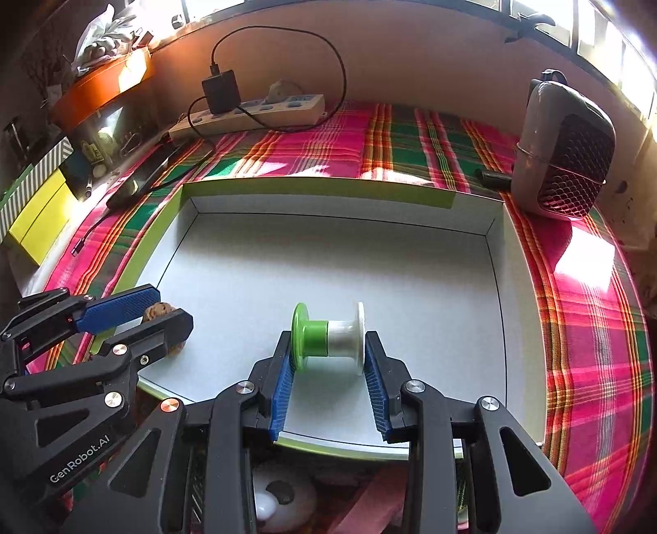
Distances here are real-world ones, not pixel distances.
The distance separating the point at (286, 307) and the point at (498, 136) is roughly 15.4 in.
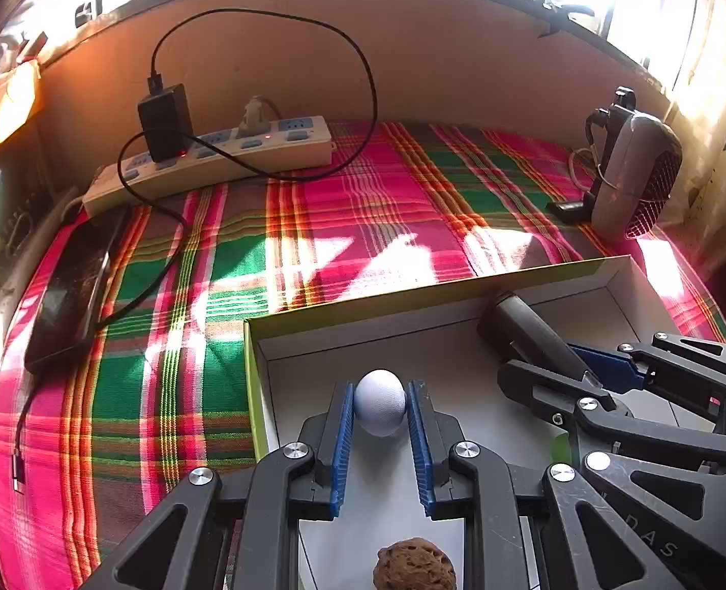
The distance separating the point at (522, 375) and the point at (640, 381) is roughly 2.2 in.
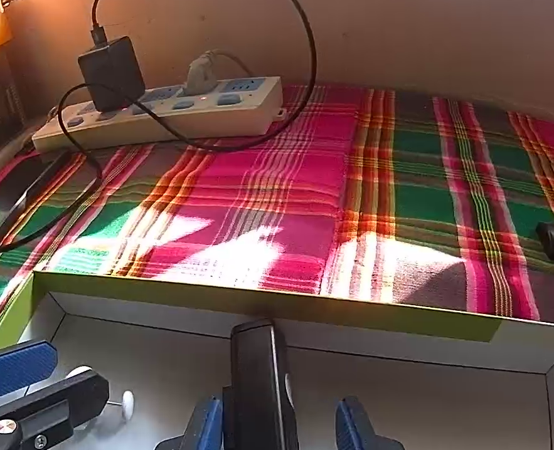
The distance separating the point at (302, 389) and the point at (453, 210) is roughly 5.6 in.
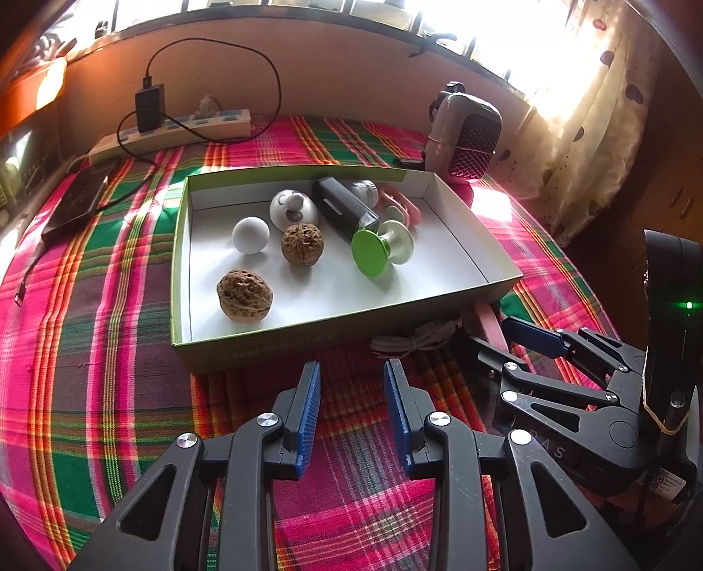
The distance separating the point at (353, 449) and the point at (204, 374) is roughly 3.4 in.
